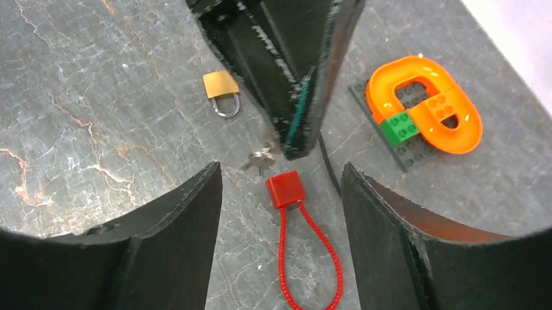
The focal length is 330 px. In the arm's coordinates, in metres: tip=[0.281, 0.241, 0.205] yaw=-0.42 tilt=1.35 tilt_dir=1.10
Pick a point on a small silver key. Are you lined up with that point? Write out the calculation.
Small silver key: pixel (262, 160)
Spot straight below the gripper: (241, 233)
Error right in the image ≈ 0.018 m
Error up in the image ≈ 0.077 m
Image right, in the arm's axes = (cos(yaw), sin(yaw)) = (cos(-0.42), sin(-0.42)) = (0.913, -0.408)
Image up, in the arm's axes = (-sin(yaw), cos(yaw)) = (0.408, 0.913)
Move = error right · image right + error up · image up = 0.018 · (0.913, -0.408) + 0.077 · (0.408, 0.913) = (0.048, 0.063) m
Goal = tip + move = (0.281, 0.241) + (0.048, 0.063) = (0.329, 0.304) m
Length of the move = √(0.048² + 0.063²) = 0.079 m
Lined up (within 0.02 m)? 0.079 ≥ 0.02, so no
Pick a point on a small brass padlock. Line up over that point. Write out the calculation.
Small brass padlock: pixel (220, 83)
Spot straight below the gripper: (241, 233)
Error right in the image ≈ -0.035 m
Error up in the image ≈ 0.163 m
Image right, in the arm's axes = (cos(yaw), sin(yaw)) = (cos(-0.42), sin(-0.42)) = (0.913, -0.408)
Image up, in the arm's axes = (-sin(yaw), cos(yaw)) = (0.408, 0.913)
Move = error right · image right + error up · image up = -0.035 · (0.913, -0.408) + 0.163 · (0.408, 0.913) = (0.035, 0.163) m
Goal = tip + move = (0.281, 0.241) + (0.035, 0.163) = (0.316, 0.404) m
Length of the move = √(0.035² + 0.163²) = 0.167 m
Lined up to begin with (within 0.02 m)? 0.167 ≥ 0.02, so no
